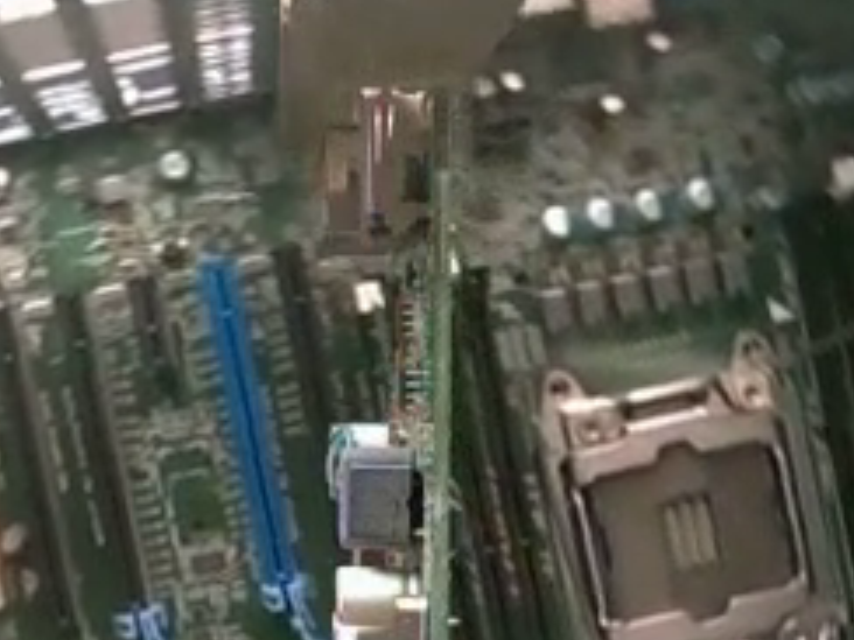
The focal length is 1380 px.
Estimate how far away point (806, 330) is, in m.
0.390
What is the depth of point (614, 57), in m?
0.387
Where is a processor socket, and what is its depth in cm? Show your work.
Position in the image: (677, 515)
Edges: (560, 547), (801, 503)
Apparent size = √((801 − 560)² + (547 − 503)²) = 245 px
Physical size ≈ 6.9 cm
Depth = focal length × physical size ÷ apparent size = 1380 × 6.9 ÷ 245 = 38.9 cm
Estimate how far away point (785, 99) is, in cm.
38.8
